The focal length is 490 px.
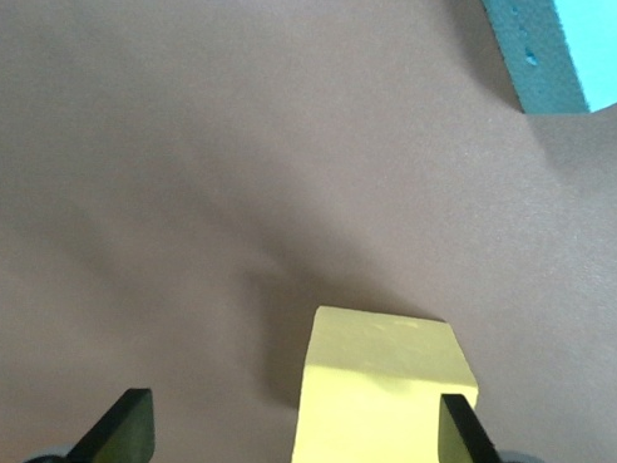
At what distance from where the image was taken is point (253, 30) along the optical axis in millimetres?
203

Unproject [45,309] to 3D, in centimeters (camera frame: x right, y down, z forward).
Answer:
(-12.8, 3.8, 24.0)

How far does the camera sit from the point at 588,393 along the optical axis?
0.742ft

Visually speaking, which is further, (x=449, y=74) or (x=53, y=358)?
(x=53, y=358)

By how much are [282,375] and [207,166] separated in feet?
0.35

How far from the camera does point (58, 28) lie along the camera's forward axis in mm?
209

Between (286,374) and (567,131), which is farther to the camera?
(286,374)

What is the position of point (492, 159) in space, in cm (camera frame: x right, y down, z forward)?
(7.9, -3.1, 20.7)

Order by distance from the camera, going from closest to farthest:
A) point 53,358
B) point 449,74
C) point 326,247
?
point 449,74 < point 326,247 < point 53,358

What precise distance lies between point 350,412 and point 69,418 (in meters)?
0.16

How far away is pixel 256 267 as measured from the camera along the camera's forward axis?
22.6cm

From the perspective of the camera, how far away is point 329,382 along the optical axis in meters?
0.17

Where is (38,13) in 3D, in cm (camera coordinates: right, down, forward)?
(-11.4, -9.2, 20.9)

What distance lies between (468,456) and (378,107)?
0.14 m

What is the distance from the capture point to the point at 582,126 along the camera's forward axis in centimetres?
20.0

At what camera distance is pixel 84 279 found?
0.23 metres

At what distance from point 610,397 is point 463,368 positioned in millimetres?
102

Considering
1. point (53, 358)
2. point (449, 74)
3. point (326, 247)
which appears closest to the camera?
point (449, 74)

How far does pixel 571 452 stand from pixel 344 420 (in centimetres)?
13.9

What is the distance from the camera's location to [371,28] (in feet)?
0.65

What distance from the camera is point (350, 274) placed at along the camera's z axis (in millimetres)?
223

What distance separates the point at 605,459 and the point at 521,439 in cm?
4.3

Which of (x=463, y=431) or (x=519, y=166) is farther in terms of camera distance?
(x=519, y=166)
